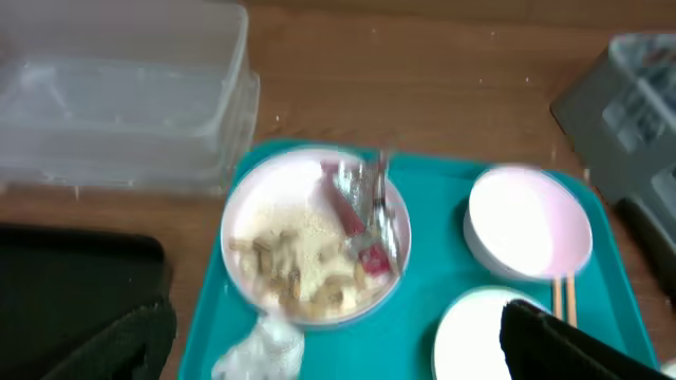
If I'm looking through this camera, how far away is the tissue seen at (259,348)?
[A] 493mm [B] 266mm [C] 913mm [D] 143mm
B
Compare the depth of point (621,97) and point (295,55). Which is farther?
[A] point (295,55) [B] point (621,97)
A
Depth of point (92,277) from the viewer?
[A] 68mm [B] 147mm [C] 317mm [D] 684mm
C
Any idea how far the tissue seen at (259,348) is from point (621,97)?
[A] 460mm [B] 917mm [C] 231mm
A
Looking at this photo, what's the depth of point (547,262)?
[A] 543mm [B] 347mm
B
what depth is point (533,147) at
[A] 443mm [B] 202mm
A
